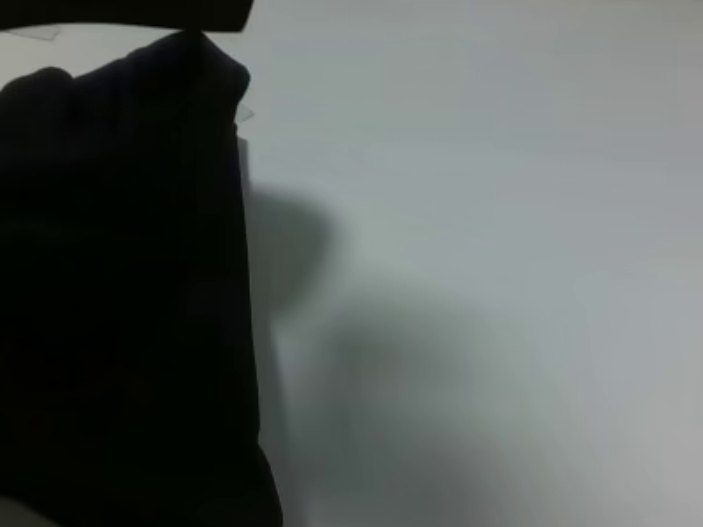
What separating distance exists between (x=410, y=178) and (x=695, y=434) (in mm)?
190

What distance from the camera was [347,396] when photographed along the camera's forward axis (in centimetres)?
44.2

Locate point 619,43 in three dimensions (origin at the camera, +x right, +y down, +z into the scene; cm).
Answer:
(15.8, -13.1, 65.8)

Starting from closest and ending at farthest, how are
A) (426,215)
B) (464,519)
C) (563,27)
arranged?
(464,519) → (426,215) → (563,27)

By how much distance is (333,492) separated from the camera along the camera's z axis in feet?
1.339

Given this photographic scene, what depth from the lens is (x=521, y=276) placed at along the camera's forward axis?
50.6cm

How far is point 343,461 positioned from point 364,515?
0.086 ft

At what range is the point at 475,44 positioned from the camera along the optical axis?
64.6 centimetres

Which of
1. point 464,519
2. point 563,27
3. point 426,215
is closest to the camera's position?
point 464,519

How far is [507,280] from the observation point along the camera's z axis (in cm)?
50.3

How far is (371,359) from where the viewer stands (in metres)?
0.458

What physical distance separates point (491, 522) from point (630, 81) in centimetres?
32.2

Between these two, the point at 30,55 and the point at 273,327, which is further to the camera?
the point at 30,55

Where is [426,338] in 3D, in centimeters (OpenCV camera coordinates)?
(3.3, 3.3, 47.0)

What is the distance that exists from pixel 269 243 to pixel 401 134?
115mm

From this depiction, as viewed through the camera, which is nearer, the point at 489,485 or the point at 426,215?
the point at 489,485

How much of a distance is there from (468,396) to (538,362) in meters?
0.039

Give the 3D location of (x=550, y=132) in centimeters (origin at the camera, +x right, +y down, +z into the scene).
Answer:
(10.7, -7.0, 59.0)

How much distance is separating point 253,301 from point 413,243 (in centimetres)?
8.6

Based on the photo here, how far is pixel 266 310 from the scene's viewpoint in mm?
473

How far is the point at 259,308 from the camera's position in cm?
47.4

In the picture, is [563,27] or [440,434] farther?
[563,27]

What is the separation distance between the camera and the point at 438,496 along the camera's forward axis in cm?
40.9
